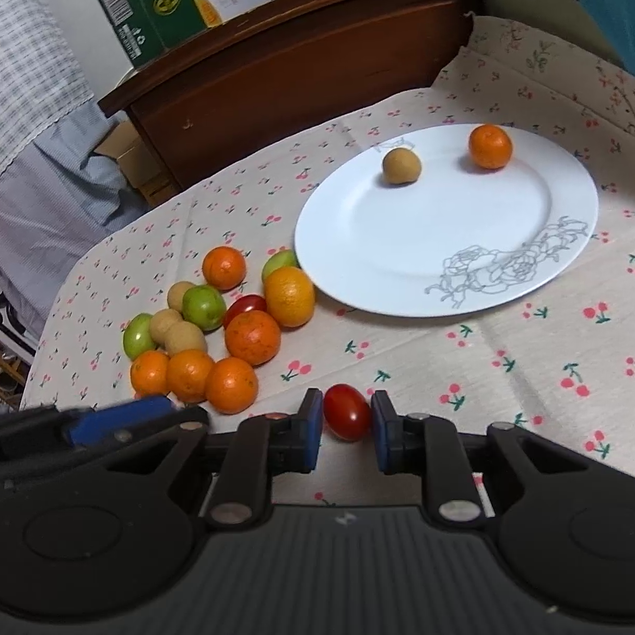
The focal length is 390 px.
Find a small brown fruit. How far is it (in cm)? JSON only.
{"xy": [401, 166], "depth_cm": 27.0}
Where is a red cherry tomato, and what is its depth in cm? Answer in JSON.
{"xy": [348, 413], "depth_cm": 15.3}
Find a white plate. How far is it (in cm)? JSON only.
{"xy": [402, 228], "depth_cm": 25.1}
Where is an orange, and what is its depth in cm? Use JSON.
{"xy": [490, 147], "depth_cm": 24.5}
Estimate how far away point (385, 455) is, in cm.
10.0
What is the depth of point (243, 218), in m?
0.34
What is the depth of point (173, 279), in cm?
31.9
